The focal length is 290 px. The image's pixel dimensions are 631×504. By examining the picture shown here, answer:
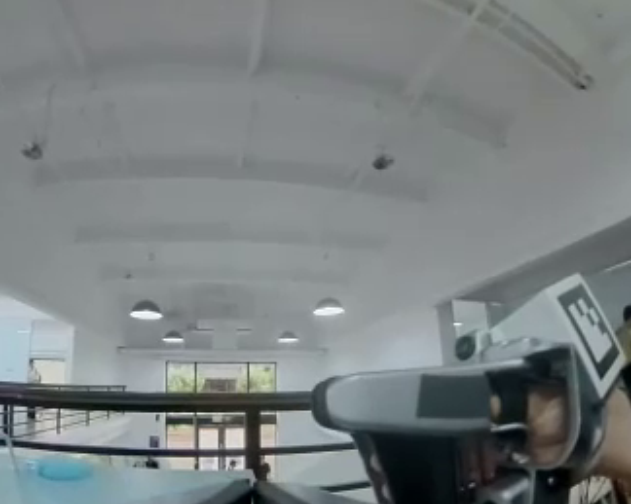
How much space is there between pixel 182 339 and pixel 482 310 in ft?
20.353

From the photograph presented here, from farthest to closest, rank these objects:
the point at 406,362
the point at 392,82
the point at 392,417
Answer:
the point at 406,362
the point at 392,82
the point at 392,417

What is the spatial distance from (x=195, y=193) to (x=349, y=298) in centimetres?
419.2

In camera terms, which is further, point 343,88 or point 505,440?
point 343,88

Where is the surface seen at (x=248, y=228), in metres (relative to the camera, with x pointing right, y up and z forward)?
(-1.128, 0.425, 5.081)

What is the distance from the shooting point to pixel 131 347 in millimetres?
5886

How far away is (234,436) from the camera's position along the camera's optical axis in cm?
659.0

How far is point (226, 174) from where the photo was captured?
3814 millimetres

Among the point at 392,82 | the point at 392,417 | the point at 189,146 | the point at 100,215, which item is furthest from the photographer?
the point at 100,215

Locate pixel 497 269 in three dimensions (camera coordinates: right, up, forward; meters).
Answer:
(2.285, -0.118, 3.627)

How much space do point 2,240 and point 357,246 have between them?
17.894 ft

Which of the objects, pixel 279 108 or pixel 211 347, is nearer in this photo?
pixel 279 108

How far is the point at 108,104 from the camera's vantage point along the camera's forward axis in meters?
2.541

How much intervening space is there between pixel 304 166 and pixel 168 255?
306.9 centimetres

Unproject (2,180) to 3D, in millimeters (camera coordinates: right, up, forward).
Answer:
(-3534, 1168, 2416)

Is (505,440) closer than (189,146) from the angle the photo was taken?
Yes

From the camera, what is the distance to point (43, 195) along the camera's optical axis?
3.260 meters

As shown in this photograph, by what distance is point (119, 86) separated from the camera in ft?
7.736

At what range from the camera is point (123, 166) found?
3.353 metres

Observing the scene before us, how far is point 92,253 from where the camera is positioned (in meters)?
4.692

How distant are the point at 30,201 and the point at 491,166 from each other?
19.599ft

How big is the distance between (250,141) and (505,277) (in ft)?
11.516

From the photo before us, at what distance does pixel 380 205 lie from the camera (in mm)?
4832
